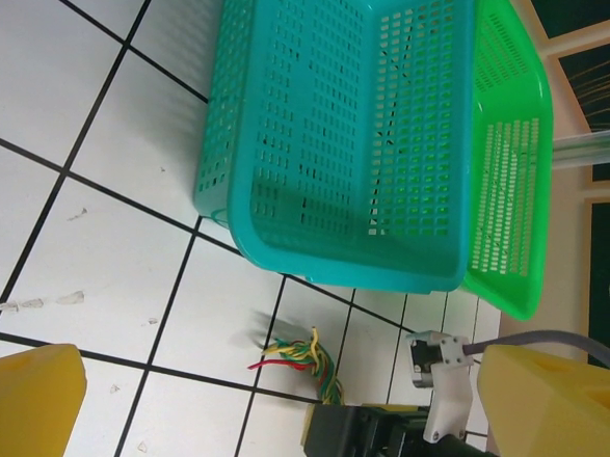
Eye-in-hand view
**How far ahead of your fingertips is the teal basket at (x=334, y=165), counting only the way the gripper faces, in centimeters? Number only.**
32.6

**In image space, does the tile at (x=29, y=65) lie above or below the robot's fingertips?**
above

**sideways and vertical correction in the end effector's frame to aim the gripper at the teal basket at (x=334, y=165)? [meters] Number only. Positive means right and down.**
[0.056, 0.069]

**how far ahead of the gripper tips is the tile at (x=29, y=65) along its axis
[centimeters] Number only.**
18.6

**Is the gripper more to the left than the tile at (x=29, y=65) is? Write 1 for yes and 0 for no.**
0

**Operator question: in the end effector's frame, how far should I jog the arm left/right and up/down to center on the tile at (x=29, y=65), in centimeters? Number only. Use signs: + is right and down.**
[-14.9, -4.4]

